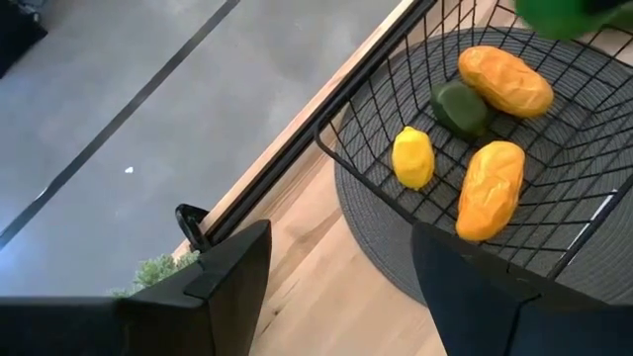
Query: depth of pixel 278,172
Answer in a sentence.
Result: It's about 41.8 centimetres away.
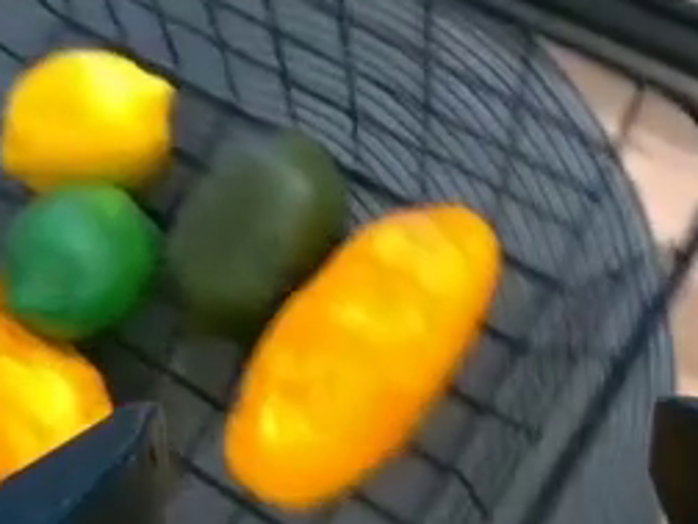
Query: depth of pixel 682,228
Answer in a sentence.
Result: It's about 32.4 centimetres away.
